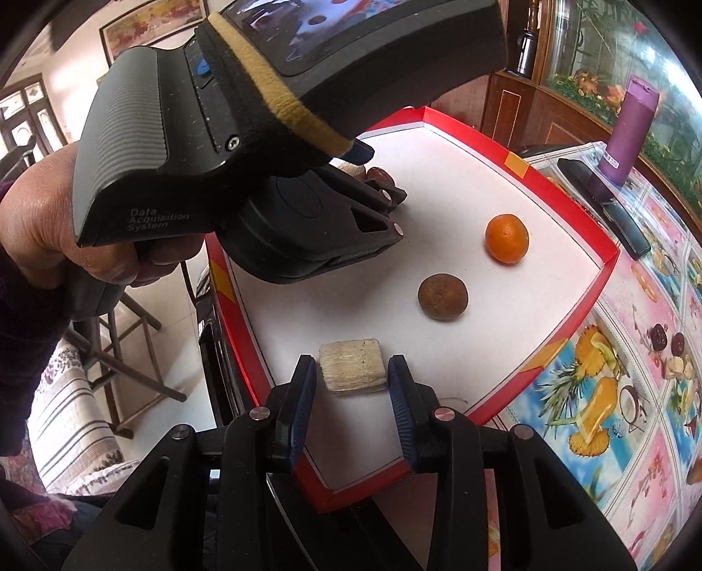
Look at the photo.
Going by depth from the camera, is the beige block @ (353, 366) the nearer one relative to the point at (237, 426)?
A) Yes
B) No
B
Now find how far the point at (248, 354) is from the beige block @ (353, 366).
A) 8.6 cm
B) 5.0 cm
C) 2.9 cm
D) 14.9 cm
B
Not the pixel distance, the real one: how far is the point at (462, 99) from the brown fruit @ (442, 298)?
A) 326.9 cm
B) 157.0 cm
B
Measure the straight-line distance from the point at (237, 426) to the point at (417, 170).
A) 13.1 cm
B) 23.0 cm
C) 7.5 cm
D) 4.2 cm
B
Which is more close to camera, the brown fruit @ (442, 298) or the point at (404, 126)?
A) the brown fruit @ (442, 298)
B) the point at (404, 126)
A
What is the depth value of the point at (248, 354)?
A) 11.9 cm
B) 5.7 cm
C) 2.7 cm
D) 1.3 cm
A
